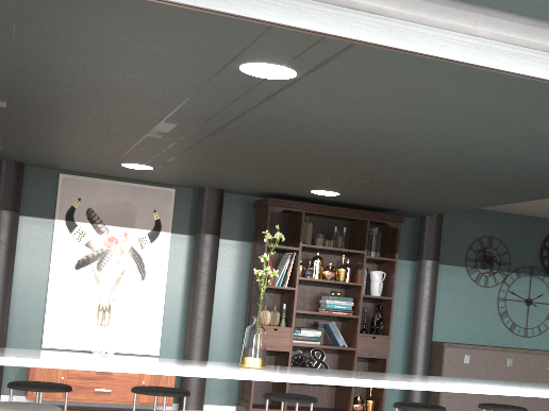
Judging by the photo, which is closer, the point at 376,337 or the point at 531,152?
the point at 531,152

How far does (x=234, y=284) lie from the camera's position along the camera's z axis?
8.82 m

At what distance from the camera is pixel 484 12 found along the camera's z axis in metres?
3.02

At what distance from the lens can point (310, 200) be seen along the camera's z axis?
8.76 m

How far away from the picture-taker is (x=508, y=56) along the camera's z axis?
10.2 ft

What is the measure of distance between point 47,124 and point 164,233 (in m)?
2.64

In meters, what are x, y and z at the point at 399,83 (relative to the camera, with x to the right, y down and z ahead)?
(0.54, -0.52, 4.08)

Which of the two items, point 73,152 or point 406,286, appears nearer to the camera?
point 73,152

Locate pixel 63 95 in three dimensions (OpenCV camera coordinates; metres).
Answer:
(-1.10, -0.57, 5.15)

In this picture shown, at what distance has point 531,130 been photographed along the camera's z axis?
4.71m

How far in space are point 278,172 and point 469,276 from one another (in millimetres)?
3220

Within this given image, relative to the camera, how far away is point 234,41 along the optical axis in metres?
3.74

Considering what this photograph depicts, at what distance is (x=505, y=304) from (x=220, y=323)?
3.02 meters

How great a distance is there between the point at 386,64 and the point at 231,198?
517 cm

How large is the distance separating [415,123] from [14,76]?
6.56ft

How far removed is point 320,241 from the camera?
8.70m

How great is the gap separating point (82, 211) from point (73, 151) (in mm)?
1352

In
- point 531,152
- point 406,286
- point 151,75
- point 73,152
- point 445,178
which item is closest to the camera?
point 151,75

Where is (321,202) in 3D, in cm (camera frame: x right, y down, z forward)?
(44, -3, 883)

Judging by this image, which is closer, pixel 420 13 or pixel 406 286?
pixel 420 13

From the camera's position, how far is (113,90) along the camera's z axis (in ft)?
16.1

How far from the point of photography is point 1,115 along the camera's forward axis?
2679 millimetres

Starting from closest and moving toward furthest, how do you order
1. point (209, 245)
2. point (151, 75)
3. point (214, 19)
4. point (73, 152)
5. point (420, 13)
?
1. point (420, 13)
2. point (214, 19)
3. point (151, 75)
4. point (73, 152)
5. point (209, 245)
